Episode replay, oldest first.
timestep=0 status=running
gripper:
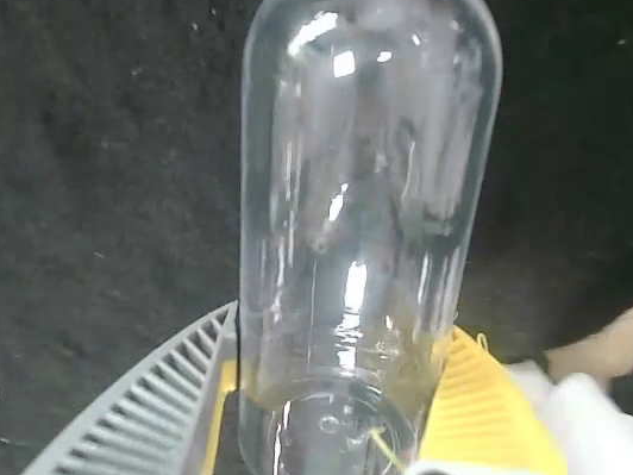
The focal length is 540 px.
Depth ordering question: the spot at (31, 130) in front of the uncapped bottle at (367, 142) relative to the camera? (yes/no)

no

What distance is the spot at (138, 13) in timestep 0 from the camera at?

roughly 0.128 meters

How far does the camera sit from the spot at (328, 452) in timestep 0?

roughly 0.110 meters

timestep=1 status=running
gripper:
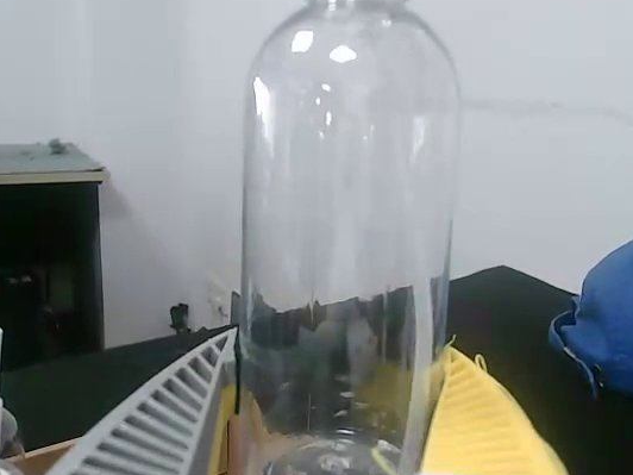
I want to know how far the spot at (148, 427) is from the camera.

roughly 0.092 meters

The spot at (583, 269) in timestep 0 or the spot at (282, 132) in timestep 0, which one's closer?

the spot at (282, 132) in timestep 0

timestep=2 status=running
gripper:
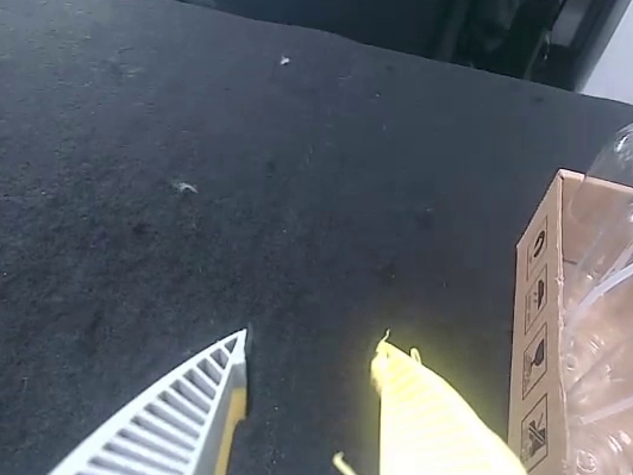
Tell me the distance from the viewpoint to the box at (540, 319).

roughly 0.223 meters

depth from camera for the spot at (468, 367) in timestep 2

roughly 0.244 meters

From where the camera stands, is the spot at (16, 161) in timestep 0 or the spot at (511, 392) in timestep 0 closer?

the spot at (511, 392) in timestep 0

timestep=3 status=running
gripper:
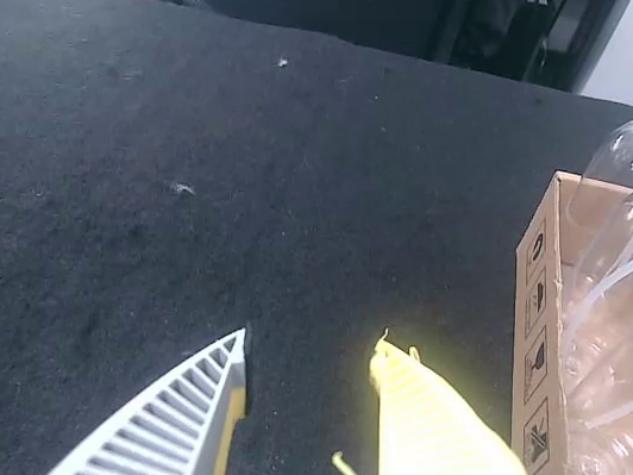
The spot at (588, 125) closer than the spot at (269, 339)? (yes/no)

no

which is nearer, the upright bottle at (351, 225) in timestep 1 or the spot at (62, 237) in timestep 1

the upright bottle at (351, 225) in timestep 1

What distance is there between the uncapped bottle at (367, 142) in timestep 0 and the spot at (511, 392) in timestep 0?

roughly 0.053 meters

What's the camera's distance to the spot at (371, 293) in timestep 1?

roughly 0.107 meters

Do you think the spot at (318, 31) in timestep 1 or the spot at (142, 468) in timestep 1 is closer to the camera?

the spot at (142, 468) in timestep 1

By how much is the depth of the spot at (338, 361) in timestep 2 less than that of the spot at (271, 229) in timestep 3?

0.049 meters

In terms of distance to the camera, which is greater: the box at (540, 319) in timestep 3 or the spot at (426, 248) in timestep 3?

the spot at (426, 248) in timestep 3

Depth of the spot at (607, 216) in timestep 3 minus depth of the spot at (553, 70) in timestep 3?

roughly -1.590 meters

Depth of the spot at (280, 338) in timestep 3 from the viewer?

roughly 0.242 meters

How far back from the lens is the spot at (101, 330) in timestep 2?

roughly 0.236 meters

